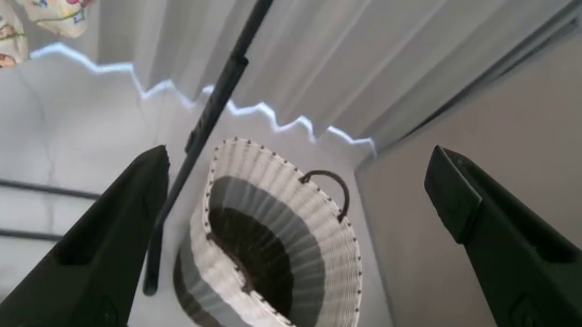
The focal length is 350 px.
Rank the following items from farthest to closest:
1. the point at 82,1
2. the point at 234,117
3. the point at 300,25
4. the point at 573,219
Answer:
the point at 234,117, the point at 300,25, the point at 573,219, the point at 82,1

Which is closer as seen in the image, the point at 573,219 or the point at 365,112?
the point at 573,219

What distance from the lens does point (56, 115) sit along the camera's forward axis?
3.552ft

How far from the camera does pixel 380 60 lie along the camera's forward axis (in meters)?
1.30

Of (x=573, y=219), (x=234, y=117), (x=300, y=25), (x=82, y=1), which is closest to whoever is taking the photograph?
(x=82, y=1)

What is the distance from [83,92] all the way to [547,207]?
4.927ft

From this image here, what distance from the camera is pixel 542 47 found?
1218 millimetres

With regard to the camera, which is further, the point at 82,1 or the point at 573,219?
the point at 573,219

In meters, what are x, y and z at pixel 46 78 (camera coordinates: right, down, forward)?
(-0.819, -0.286, 1.121)

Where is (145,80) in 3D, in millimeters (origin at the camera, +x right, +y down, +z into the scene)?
(-535, -306, 1259)

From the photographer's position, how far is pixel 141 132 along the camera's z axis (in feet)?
3.92

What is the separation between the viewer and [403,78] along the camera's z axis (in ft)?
4.55

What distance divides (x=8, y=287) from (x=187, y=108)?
78.8 cm

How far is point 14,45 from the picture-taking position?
0.50 m

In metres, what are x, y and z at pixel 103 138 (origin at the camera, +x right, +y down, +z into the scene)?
(-0.620, -0.083, 1.122)

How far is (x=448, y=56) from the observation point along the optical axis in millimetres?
1314

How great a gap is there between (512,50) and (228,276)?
1258mm

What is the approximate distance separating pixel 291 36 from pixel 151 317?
98.6cm

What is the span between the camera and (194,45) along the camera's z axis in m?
1.19

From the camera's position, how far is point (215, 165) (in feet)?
2.81

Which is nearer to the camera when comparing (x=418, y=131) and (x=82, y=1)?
(x=82, y=1)

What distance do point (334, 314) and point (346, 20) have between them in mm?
897

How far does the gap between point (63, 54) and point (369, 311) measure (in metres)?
1.46
